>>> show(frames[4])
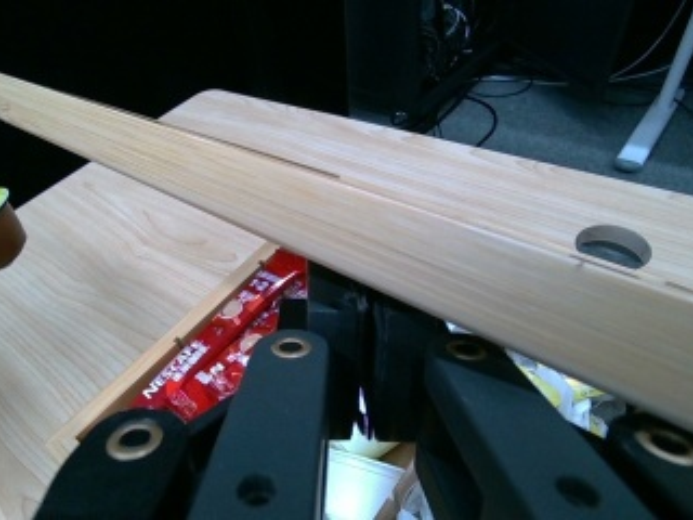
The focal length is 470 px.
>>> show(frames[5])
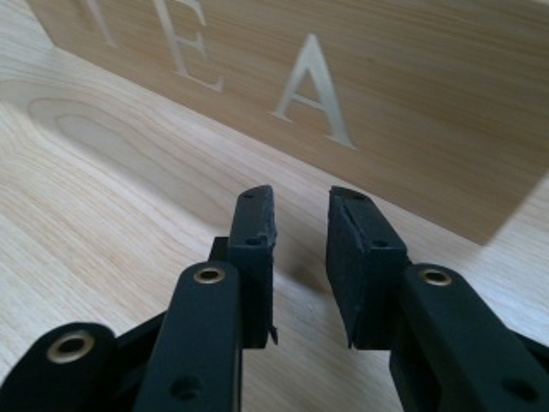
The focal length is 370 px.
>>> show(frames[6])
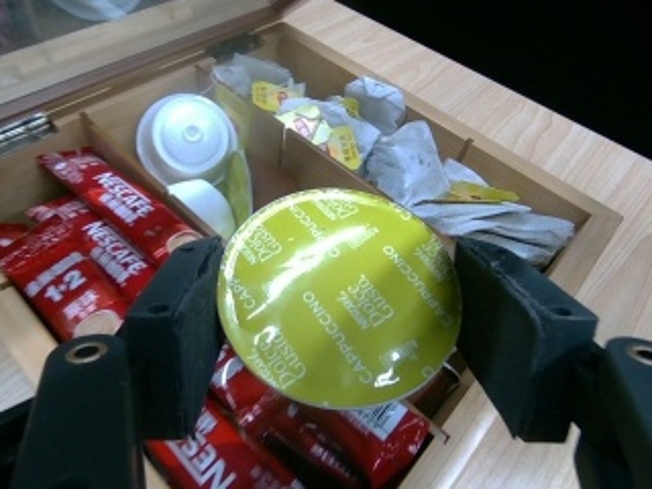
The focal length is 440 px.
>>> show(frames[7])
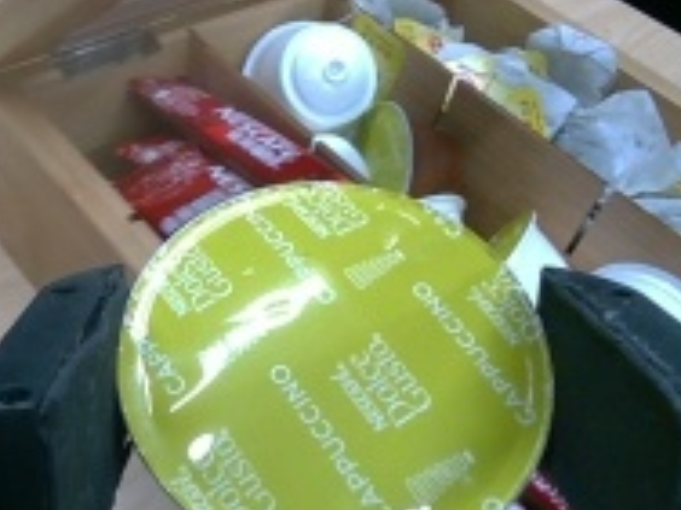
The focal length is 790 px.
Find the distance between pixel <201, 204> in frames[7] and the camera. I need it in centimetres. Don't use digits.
twenty-two centimetres
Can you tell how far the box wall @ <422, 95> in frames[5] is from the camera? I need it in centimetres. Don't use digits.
nine centimetres
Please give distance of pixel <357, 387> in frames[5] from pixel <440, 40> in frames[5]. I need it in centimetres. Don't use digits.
nine centimetres
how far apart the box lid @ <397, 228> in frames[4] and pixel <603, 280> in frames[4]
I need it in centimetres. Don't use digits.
three centimetres
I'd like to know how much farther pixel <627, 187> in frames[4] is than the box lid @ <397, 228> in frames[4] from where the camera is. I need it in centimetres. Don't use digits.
thirty-three centimetres
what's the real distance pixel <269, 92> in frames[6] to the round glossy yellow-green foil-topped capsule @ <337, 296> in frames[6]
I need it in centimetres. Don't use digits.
twenty-one centimetres
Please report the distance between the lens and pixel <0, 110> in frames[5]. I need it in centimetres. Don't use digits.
eighteen centimetres
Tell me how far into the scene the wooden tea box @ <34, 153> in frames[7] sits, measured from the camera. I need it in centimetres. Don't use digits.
twenty-two centimetres
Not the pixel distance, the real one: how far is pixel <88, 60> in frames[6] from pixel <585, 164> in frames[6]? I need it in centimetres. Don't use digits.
thirty-six centimetres
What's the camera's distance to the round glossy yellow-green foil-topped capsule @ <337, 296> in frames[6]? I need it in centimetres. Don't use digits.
eight centimetres
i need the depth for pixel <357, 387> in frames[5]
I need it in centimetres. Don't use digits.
ten centimetres
